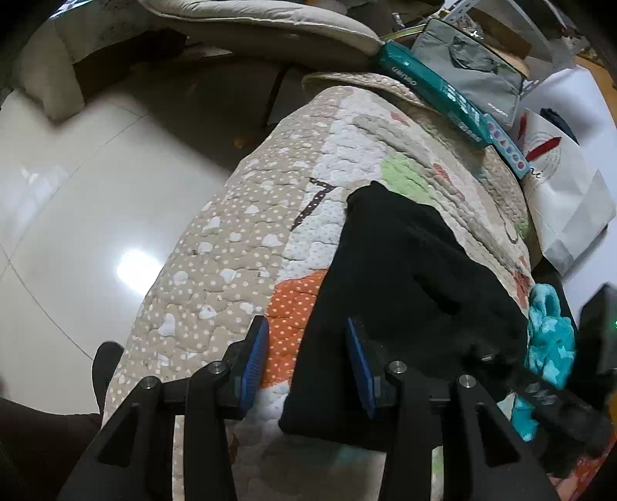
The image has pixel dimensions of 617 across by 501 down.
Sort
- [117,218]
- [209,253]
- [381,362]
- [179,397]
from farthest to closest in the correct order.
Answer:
[117,218]
[209,253]
[381,362]
[179,397]

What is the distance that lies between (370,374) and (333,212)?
0.15 m

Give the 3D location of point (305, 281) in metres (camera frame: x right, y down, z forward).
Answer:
(-0.001, 0.015, 0.165)

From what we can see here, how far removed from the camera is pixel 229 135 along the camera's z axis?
641 mm

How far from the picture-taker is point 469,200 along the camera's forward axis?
35.4cm

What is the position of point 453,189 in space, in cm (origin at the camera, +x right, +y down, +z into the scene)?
(21.4, -10.3, 29.2)

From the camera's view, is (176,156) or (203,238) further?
(176,156)

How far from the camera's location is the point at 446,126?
414mm

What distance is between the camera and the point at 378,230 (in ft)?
0.58

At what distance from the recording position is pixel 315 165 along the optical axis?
0.724 feet

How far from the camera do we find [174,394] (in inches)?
2.45

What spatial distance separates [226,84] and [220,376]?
1.05 metres

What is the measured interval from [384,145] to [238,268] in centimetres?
25.2

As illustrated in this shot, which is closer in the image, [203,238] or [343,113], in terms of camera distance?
[203,238]

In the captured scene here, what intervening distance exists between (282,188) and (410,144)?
0.25 m

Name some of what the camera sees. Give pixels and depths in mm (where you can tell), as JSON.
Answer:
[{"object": "quilt", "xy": [231, 239], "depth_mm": 175}, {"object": "white paper bag", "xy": [567, 193]}, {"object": "pale tiled floor", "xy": [69, 216]}, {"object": "pants", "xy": [397, 278], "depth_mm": 165}, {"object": "turquoise fluffy cloth", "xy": [548, 339]}, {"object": "grey bag", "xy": [471, 66]}]

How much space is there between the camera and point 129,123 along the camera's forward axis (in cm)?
49.2

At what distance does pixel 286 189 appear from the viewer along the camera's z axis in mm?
202
